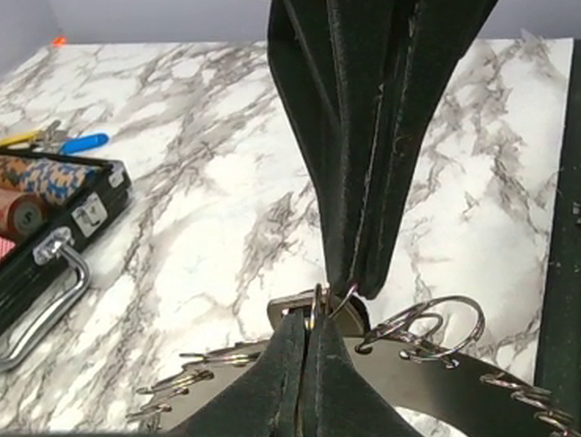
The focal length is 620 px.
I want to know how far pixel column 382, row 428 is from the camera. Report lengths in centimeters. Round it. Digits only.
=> 8
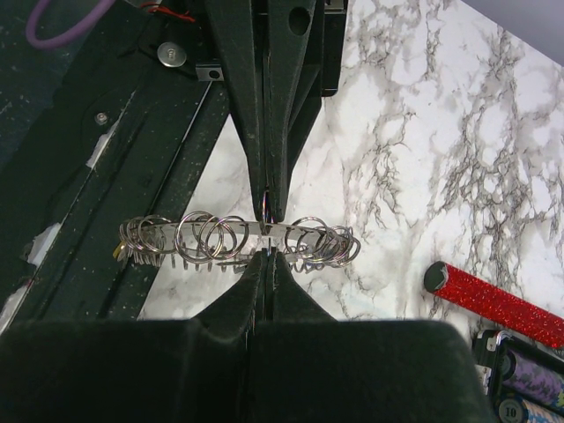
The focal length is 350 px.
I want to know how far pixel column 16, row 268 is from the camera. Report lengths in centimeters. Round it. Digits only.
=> 29
